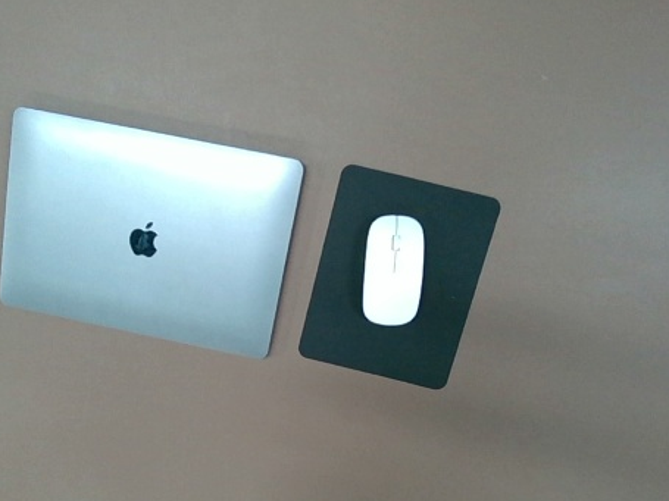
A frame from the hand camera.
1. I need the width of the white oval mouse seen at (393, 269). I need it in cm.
5.8cm
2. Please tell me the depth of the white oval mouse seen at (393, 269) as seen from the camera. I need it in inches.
22.3in
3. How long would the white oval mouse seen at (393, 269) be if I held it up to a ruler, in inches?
4.4in
